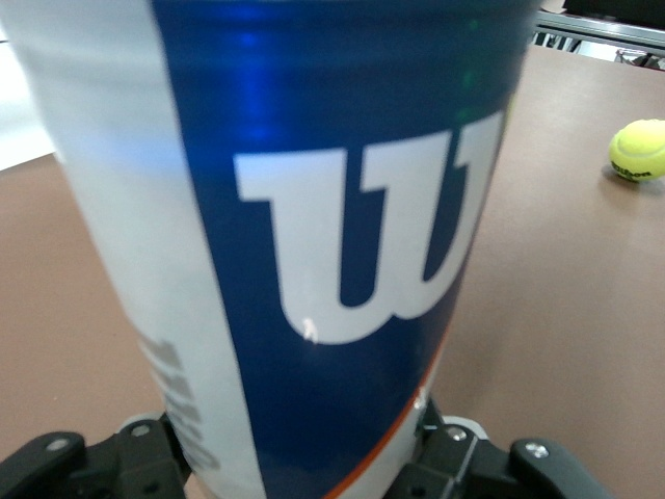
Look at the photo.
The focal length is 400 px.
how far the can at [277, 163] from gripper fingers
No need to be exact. approx. 6 inches
